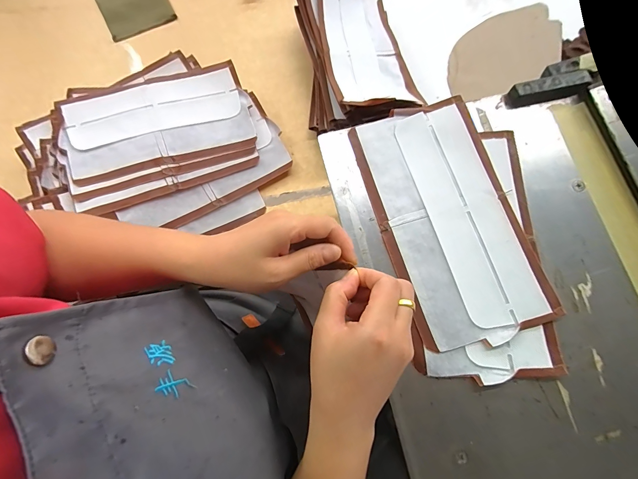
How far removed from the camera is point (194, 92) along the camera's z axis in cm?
42.3

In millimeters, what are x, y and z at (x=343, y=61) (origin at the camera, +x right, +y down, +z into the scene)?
(33, -238, 412)

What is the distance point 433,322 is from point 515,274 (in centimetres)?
8.7

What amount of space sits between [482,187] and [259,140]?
290mm

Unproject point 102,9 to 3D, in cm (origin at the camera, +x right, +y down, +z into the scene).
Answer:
(-36.1, -38.3, 51.5)

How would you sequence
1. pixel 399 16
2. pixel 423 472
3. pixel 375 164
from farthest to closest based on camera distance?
pixel 399 16
pixel 375 164
pixel 423 472

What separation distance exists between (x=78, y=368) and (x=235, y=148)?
32.1 cm

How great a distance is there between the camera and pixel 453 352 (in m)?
0.264

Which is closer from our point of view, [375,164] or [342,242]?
[342,242]

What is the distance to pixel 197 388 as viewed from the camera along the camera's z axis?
0.202 meters

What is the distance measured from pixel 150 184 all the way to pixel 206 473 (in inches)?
12.60

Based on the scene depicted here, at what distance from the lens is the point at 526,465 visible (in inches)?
9.75

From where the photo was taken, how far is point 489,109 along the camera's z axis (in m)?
0.322

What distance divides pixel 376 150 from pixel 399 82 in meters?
0.160

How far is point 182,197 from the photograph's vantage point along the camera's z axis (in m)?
0.399

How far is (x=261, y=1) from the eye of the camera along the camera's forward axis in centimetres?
52.8

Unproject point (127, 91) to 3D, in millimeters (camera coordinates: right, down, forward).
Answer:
(-255, -197, 412)

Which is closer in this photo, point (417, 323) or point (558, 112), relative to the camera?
point (417, 323)

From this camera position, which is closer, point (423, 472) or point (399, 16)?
point (423, 472)

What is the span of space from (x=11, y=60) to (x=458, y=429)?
0.786m

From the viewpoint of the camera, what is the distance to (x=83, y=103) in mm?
403

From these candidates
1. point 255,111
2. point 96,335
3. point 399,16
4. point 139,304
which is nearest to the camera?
point 96,335

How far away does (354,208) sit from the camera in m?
0.297
